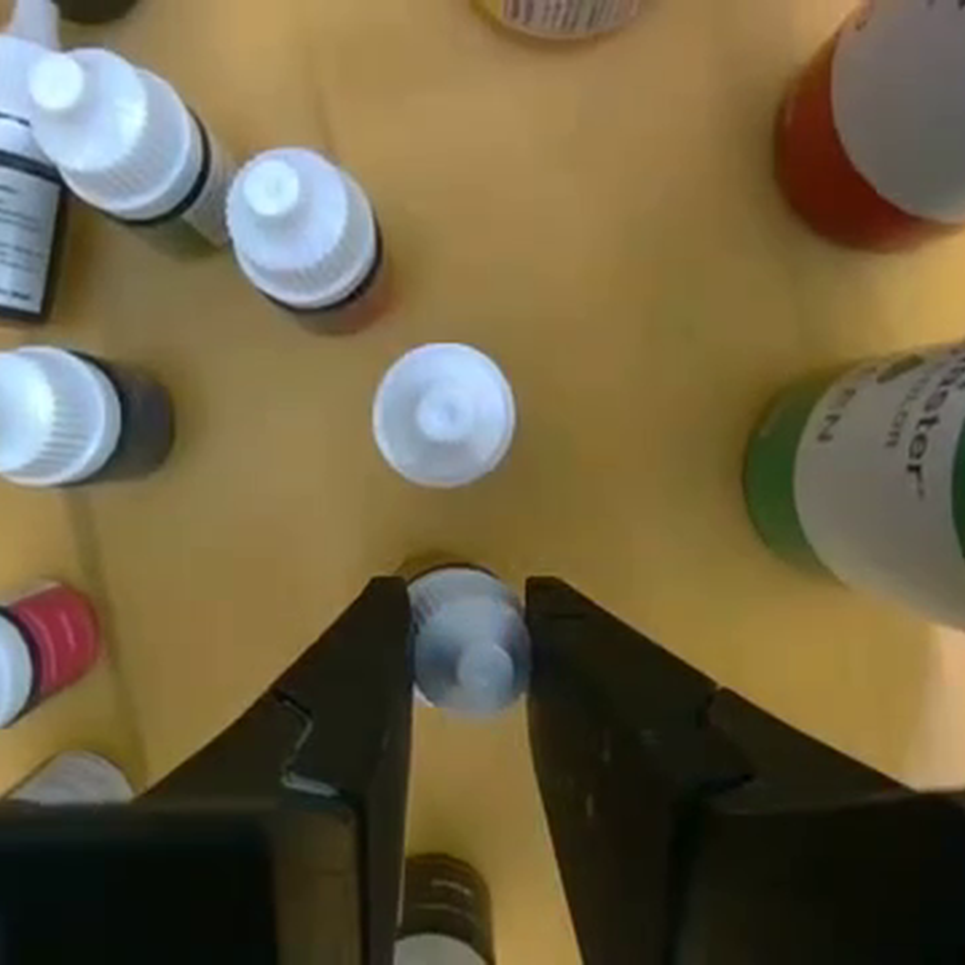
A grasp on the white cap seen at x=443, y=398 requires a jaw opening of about 1.6 centimetres.
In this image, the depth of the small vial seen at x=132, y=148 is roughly 10.2 centimetres.
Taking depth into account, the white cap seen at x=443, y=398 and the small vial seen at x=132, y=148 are 4.7 centimetres apart.
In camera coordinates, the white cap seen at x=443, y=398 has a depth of 9.6 centimetres.
